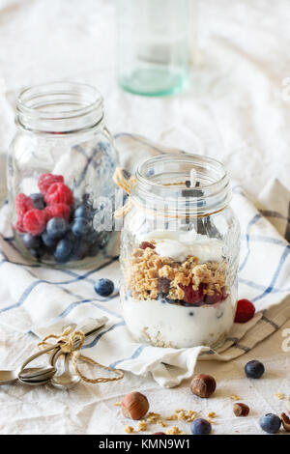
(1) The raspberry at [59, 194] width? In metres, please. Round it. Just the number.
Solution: 0.02
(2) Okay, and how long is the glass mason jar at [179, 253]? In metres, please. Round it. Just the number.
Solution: 0.13
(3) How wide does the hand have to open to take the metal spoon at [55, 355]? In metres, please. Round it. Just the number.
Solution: 0.03
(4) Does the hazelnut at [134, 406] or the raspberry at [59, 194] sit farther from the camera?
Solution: raspberry
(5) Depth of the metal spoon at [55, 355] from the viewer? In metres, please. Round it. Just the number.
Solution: 0.71
